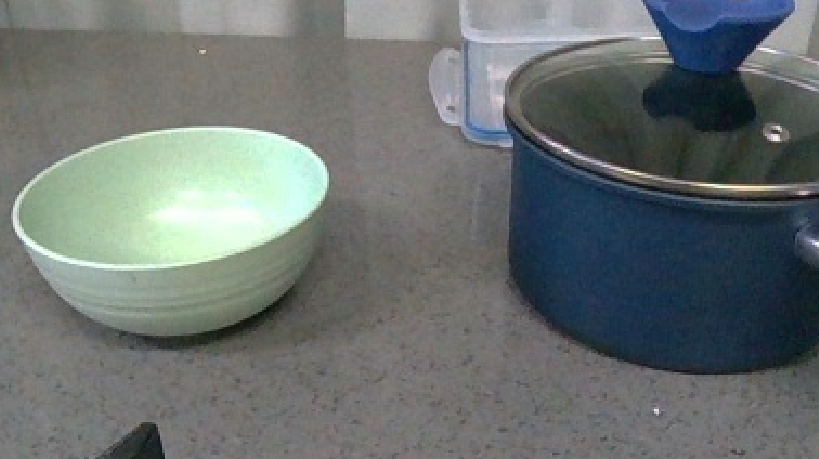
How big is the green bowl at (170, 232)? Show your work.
Physical size ~ 12.1 cm
Edge pixels: (16, 231), (319, 231)
Size in the image = 319 - 16 = 303 px
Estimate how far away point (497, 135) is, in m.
0.547
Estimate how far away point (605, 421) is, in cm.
32.6
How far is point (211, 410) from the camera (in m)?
0.331
